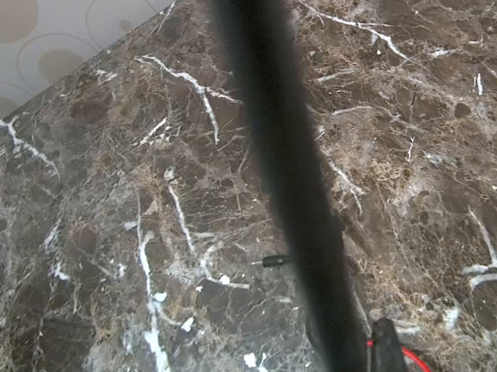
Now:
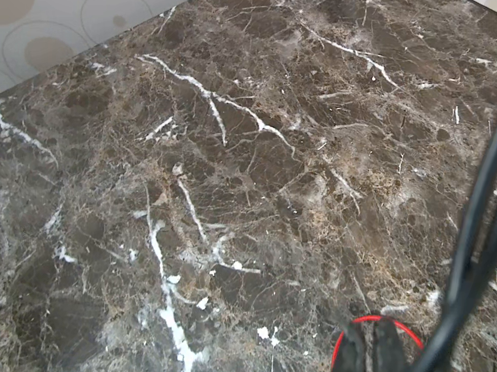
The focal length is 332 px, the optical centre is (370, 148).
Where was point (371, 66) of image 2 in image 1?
[376, 38]
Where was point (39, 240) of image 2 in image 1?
[38, 257]
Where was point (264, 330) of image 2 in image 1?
[251, 357]
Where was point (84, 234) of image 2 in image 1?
[78, 249]
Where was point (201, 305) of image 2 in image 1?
[186, 326]
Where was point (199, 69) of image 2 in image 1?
[194, 64]
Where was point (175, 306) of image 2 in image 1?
[160, 328]
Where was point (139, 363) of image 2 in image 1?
out of view
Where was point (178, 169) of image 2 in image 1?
[169, 174]
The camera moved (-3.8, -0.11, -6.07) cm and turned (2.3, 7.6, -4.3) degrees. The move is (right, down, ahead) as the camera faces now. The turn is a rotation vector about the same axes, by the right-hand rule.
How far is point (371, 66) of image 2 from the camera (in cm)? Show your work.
Match in image 1: (376, 38)
Lens distortion: small, but non-square pixels can throw off triangulation
Depth by eye: about 45.3 cm
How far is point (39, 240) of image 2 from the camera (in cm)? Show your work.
Match in image 1: (38, 257)
Lens distortion: small, but non-square pixels can throw off triangulation
Depth by eye: about 33.6 cm
